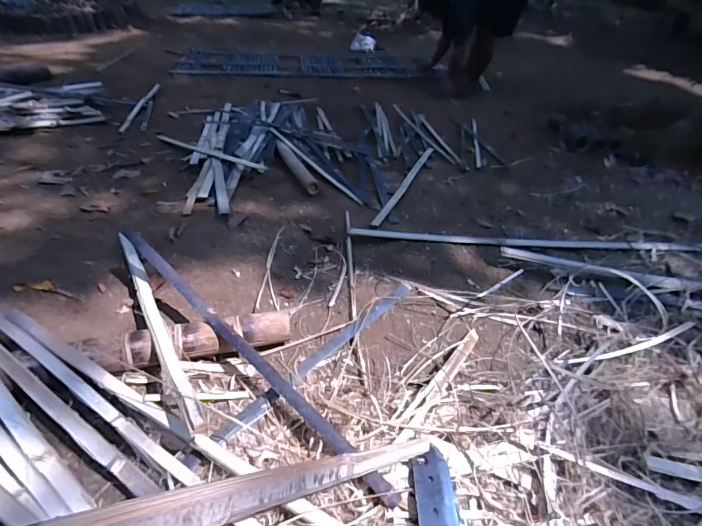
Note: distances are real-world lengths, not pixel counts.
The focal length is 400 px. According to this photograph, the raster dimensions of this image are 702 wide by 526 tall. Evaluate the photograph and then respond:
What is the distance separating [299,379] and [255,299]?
319mm

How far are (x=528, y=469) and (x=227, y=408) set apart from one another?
23.16 inches

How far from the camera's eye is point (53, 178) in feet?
5.498

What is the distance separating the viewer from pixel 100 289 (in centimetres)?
107.7

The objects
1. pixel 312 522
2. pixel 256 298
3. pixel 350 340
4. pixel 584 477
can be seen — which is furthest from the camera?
pixel 256 298

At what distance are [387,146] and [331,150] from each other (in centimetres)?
33.2

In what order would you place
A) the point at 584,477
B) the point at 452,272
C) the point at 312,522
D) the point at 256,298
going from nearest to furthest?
the point at 312,522 < the point at 584,477 < the point at 256,298 < the point at 452,272

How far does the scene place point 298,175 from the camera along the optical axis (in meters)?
1.766

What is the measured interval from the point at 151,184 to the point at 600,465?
5.694 ft

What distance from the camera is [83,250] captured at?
4.089ft

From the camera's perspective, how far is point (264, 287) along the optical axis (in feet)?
3.709

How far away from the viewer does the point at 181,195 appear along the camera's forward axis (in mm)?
1572

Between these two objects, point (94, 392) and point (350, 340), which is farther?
point (350, 340)

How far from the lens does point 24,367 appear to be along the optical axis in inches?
30.26

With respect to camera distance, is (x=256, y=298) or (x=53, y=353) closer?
(x=53, y=353)

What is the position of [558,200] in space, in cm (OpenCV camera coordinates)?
(90.0, -26.9, 174.4)

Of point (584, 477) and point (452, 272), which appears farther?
point (452, 272)

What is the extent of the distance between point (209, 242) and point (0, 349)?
1.907ft

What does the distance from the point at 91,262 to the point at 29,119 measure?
1525 mm

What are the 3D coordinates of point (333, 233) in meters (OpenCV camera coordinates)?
(-0.059, -0.101, 1.390)

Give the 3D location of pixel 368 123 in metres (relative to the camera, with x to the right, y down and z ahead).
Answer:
(0.108, -0.849, 2.456)

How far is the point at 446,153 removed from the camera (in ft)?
7.110

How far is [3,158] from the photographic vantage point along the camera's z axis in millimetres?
1807
